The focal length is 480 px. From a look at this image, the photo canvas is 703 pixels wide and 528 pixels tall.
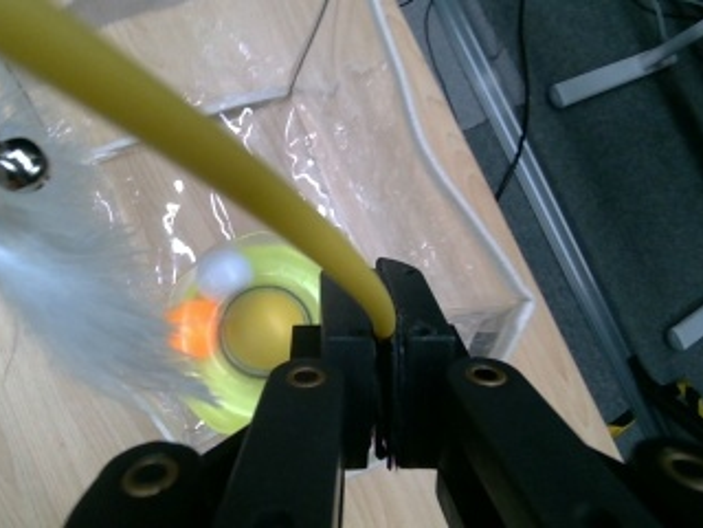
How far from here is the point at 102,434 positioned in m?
0.352

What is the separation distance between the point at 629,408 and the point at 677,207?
25.76 inches

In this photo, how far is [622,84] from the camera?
1547 mm

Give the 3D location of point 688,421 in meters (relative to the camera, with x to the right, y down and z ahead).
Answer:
(0.886, 0.414, 1.292)

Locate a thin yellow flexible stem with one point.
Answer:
[196,137]

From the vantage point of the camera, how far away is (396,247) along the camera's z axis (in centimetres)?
45.4

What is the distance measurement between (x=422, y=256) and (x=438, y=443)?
38.7cm

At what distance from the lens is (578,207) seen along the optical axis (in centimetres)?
143.3

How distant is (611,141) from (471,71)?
507mm

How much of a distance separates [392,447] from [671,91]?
1.949 meters

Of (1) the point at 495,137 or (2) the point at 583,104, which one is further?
(2) the point at 583,104

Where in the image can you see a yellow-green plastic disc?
[249, 331]

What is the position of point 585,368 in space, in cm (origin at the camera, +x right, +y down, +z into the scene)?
(66.3, 29.7, 138.6)

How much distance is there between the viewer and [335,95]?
0.450m

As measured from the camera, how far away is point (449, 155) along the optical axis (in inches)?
19.22

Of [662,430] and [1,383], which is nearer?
[1,383]

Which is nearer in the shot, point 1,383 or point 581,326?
point 1,383

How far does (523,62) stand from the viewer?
4.720ft

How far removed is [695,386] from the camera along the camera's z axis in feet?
4.894
